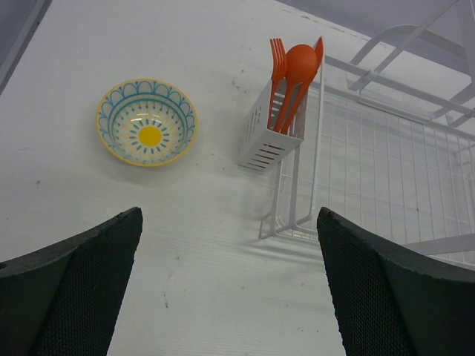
If we only count the gripper's forward direction, how far is the blue-patterned bowl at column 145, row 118 from the fingertips? Answer: around 24.8 centimeters
quick check: the white cutlery holder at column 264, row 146 left or right of the tool tip Answer: right
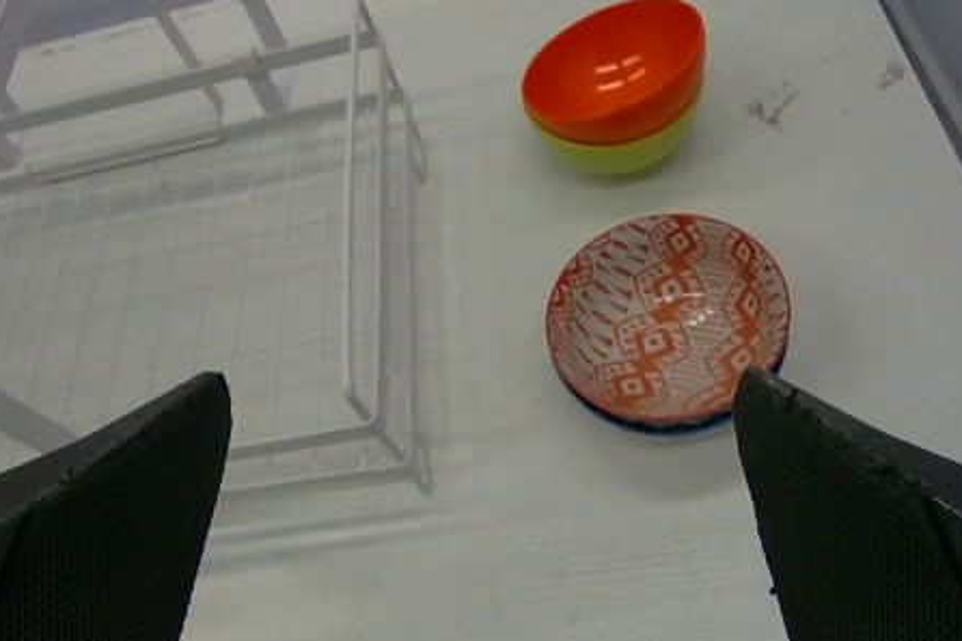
If we only count the gripper's forward direction, how far is the red-patterned bowl at column 671, row 303 from the fingertips? Answer: around 20.1 centimeters
quick check: the orange bowl at column 617, row 74 left or right of the tool tip Answer: right
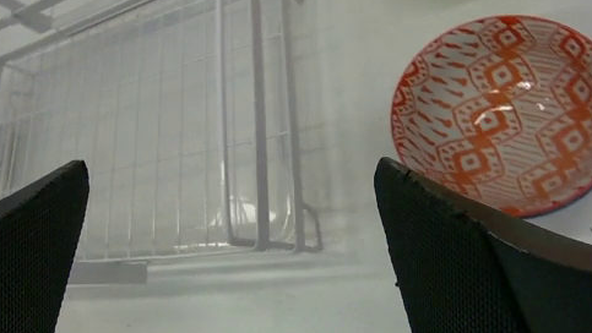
If we only count the gripper's forward direction, how far is the red-patterned bowl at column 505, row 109 from the fingertips? Answer: around 10.8 centimeters
quick check: the red-patterned bowl left or right of the tool tip Answer: right
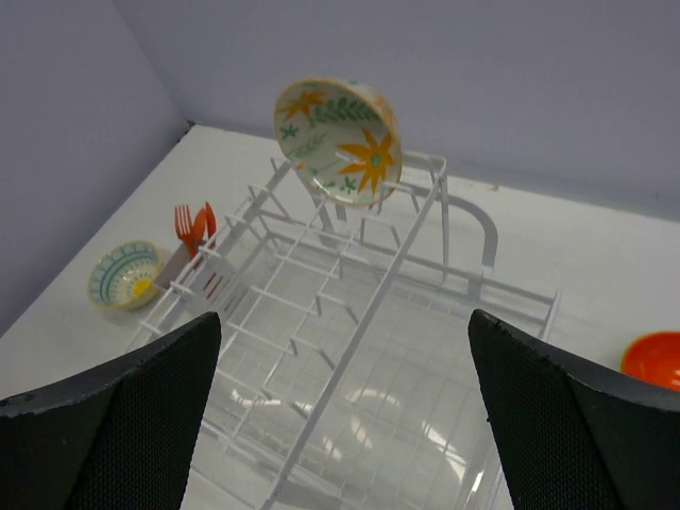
If we only count the gripper's forward direction, how far is the cream flower bowl at column 336, row 128 from the fingertips? Answer: around 25.3 centimeters
quick check: the orange bowl at column 650, row 360 left or right of the tool tip Answer: right
